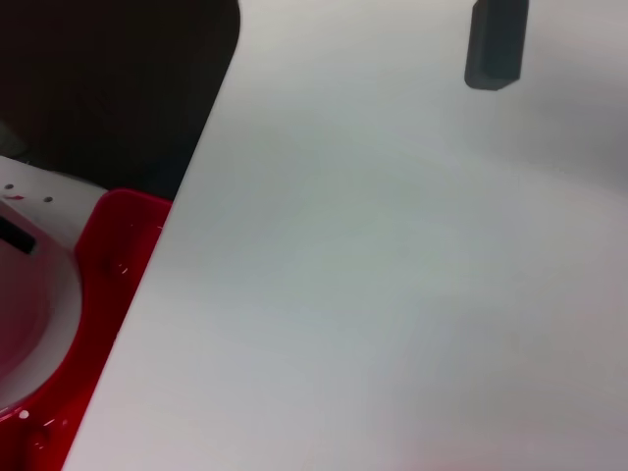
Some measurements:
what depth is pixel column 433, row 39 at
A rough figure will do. 25cm
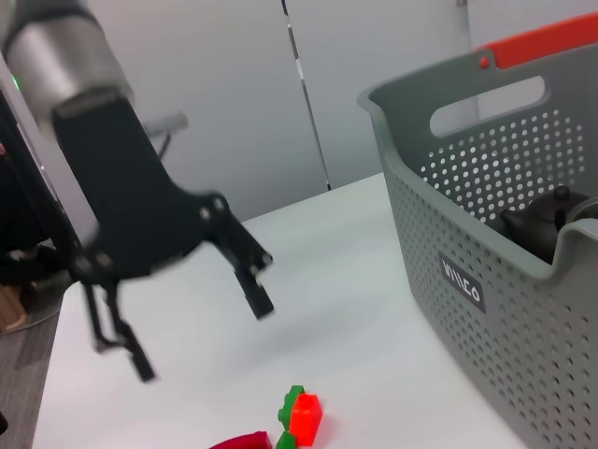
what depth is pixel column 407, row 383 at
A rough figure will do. 44cm
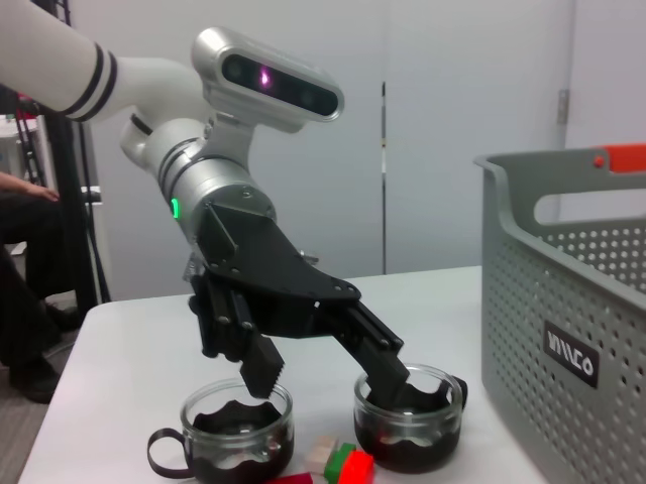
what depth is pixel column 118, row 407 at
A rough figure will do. 51cm
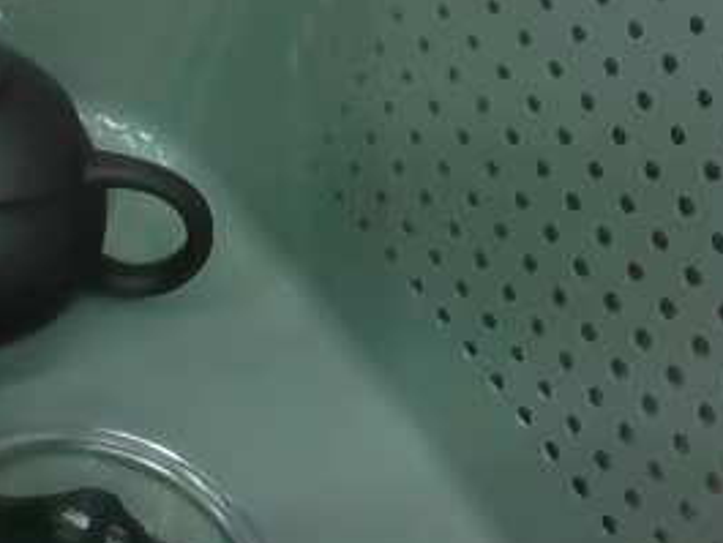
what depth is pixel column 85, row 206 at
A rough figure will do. 37cm
